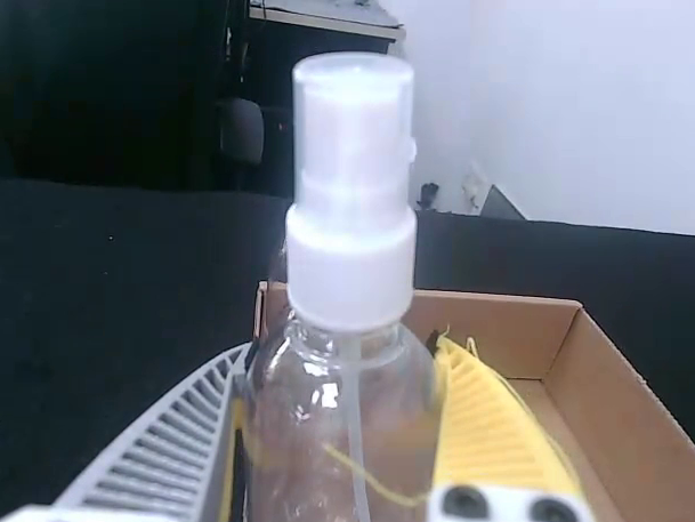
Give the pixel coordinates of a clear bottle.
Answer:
(321,438)

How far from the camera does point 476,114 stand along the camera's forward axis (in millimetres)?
1383

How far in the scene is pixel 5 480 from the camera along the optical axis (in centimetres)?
19.3

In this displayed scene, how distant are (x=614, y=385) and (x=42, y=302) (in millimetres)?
289

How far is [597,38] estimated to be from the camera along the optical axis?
0.958 metres

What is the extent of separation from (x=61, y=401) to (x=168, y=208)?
0.184 metres

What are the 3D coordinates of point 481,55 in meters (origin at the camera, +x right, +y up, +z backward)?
(0.339, 0.522, -1.332)

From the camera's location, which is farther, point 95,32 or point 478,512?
point 95,32

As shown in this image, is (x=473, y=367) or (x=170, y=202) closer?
(x=473, y=367)

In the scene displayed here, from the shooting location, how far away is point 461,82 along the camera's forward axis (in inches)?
54.61

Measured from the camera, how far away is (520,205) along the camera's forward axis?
1.228 meters

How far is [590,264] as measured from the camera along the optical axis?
430mm

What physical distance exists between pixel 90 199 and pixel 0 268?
94 millimetres

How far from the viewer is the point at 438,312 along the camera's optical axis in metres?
0.245

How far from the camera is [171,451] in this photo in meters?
0.089

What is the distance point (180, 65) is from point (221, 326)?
0.326 metres

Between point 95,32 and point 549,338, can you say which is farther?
point 95,32

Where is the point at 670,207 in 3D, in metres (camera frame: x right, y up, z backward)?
(0.512, 0.085, -0.843)
